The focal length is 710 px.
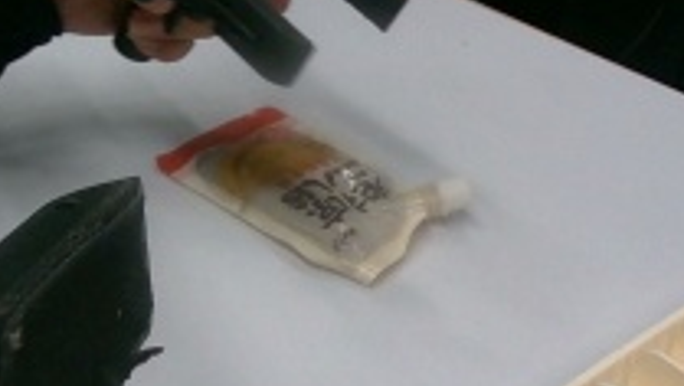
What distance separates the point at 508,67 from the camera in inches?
22.62

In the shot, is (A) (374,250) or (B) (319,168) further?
(B) (319,168)

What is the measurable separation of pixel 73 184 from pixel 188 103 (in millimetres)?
115

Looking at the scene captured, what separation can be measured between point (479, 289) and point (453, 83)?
9.33 inches

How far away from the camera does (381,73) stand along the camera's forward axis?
1.804ft

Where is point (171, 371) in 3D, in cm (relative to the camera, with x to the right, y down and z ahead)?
(-7.1, 7.4, 29.9)

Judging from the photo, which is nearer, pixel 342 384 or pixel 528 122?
pixel 342 384

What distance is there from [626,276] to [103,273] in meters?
0.33

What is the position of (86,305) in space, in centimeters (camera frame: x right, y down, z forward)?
(-2.8, 1.2, 7.8)

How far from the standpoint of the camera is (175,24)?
0.35 m

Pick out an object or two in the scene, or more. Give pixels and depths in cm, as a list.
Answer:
- pouch (312, 194): 37.9 cm

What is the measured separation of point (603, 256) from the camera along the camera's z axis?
1.231ft

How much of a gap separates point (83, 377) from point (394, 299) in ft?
0.89

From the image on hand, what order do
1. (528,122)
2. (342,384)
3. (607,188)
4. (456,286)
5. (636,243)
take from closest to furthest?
1. (342,384)
2. (456,286)
3. (636,243)
4. (607,188)
5. (528,122)

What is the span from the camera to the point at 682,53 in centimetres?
166.3

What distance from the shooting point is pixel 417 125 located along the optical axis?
1.586 feet

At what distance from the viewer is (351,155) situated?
44.9 centimetres

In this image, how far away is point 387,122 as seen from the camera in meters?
0.49
